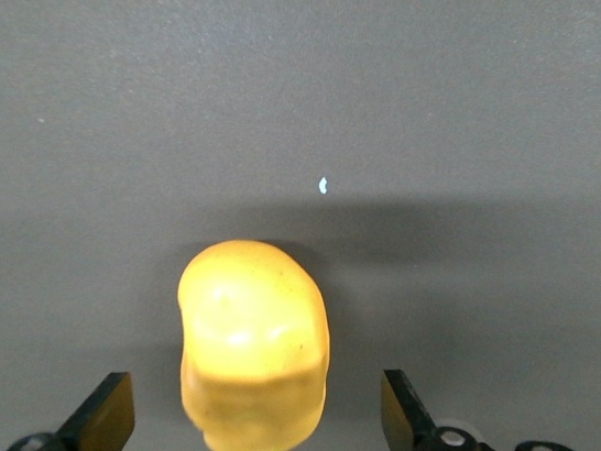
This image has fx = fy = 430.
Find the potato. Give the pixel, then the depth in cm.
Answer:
(253,350), 15.1 centimetres
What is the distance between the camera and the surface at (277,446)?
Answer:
16.1 centimetres.
